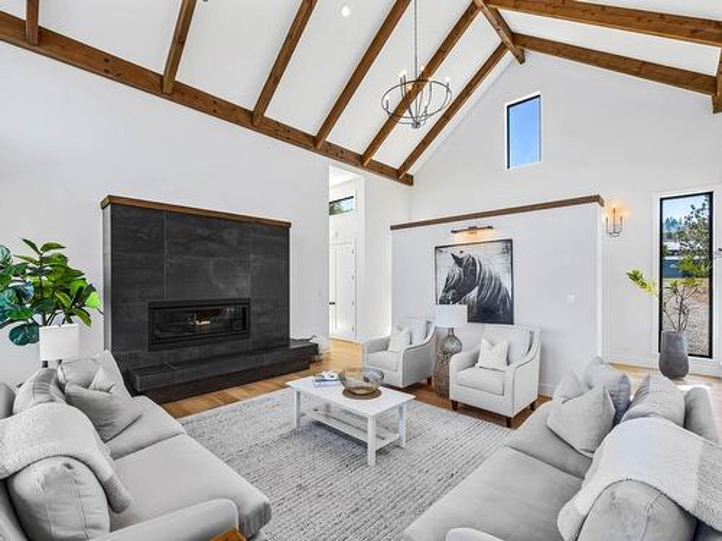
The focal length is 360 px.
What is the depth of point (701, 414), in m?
1.712
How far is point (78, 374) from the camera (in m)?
2.384
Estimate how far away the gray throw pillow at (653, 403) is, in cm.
181.1
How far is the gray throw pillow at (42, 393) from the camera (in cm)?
192.0
